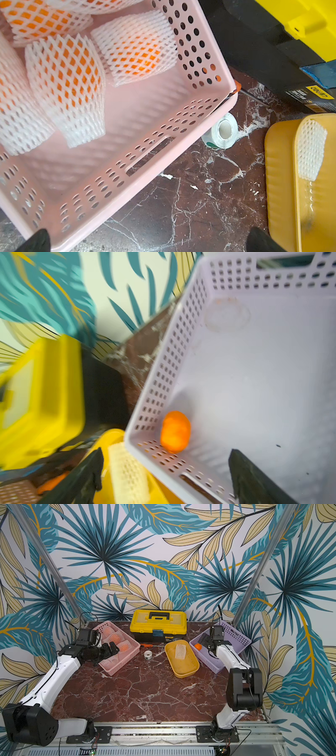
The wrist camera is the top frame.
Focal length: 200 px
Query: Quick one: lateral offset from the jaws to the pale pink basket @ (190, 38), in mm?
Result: right by 54
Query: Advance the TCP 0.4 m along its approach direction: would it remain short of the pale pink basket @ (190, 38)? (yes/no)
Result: No.
